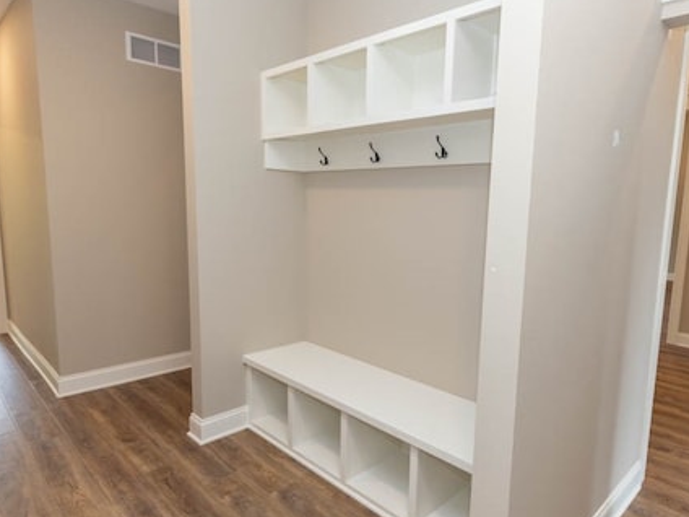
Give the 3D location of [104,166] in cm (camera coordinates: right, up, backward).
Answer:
(-165, 64, -349)

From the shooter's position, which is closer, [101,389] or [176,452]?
[176,452]

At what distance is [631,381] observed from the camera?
1.92m

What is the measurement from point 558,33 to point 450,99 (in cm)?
61

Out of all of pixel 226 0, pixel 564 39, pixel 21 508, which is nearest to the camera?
pixel 564 39

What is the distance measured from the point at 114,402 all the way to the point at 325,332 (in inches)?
60.8

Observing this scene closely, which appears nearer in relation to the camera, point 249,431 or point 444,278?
point 444,278

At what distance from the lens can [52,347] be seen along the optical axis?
355cm

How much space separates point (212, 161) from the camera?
8.59ft

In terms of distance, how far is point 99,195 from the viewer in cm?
350

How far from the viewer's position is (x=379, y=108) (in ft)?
7.05

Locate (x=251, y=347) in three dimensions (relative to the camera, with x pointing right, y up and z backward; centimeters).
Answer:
(-55, -54, -287)

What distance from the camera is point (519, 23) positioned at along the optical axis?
116 centimetres

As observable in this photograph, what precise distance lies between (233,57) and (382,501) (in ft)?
7.87

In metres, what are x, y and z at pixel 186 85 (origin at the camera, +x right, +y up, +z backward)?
(-0.82, 0.91, -2.59)

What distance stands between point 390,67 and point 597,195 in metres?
1.19

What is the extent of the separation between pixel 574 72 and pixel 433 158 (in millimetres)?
940

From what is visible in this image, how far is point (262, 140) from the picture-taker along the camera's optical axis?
2796 millimetres

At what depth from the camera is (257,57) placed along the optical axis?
108 inches

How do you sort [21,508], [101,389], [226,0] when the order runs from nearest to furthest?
[21,508], [226,0], [101,389]

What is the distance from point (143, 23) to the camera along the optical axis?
11.8ft

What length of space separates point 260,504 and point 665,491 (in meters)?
1.96

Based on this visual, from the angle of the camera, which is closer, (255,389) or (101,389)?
(255,389)
